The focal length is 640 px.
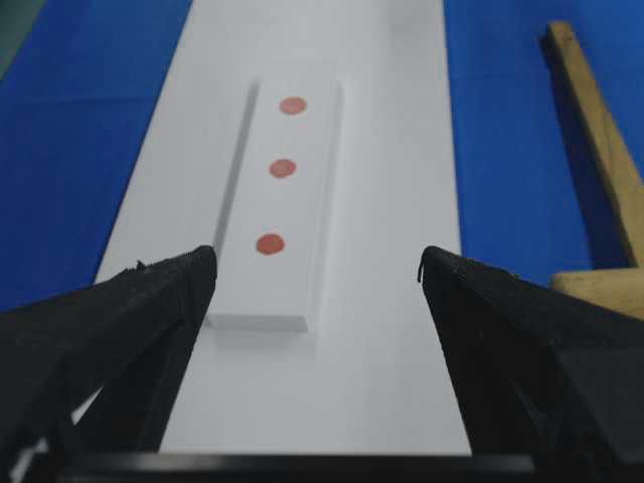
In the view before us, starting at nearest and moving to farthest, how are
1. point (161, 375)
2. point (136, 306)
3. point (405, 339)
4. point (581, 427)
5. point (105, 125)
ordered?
point (581, 427) → point (136, 306) → point (161, 375) → point (405, 339) → point (105, 125)

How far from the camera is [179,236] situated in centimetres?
40.3

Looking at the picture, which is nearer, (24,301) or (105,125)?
(24,301)

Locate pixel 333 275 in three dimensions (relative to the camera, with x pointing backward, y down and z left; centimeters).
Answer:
(-36.9, 2.1, -1.3)

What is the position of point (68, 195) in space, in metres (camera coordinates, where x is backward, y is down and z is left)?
(-0.442, -0.029, 0.168)

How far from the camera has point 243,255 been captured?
362mm

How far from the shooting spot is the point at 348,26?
52.6 centimetres

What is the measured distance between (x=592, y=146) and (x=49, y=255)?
1.155 feet

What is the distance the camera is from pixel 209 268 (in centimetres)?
16.0

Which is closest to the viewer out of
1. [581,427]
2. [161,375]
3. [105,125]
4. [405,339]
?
[581,427]

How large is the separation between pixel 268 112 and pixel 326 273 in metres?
0.132

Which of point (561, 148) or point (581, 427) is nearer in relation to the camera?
point (581, 427)

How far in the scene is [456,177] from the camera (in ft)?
1.345

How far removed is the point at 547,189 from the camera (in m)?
0.393

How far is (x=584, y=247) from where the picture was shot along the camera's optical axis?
363mm

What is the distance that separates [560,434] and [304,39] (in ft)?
1.560

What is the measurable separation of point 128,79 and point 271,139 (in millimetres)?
170

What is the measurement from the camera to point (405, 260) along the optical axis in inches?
14.58

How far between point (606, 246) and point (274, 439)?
0.213 m

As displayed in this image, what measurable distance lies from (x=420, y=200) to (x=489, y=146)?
0.221 ft

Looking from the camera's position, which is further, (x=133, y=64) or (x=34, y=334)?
(x=133, y=64)

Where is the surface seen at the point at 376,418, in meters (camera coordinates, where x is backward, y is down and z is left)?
(-0.313, 0.088, -0.032)

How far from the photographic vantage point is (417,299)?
13.88 inches
